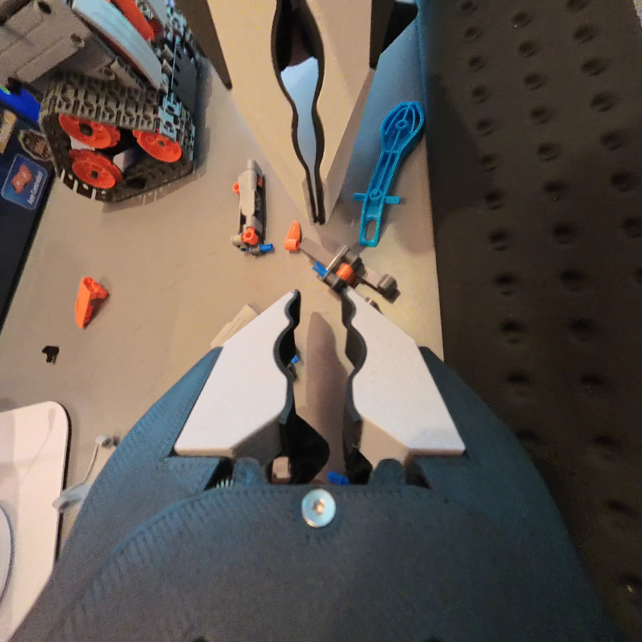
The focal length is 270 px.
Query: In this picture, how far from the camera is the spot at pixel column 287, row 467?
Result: About 14.9cm.
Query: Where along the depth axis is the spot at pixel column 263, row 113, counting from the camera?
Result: About 11.4cm.
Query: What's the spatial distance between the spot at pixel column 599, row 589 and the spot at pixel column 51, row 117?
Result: About 39.1cm.
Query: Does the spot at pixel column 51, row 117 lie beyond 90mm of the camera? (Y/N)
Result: Y.
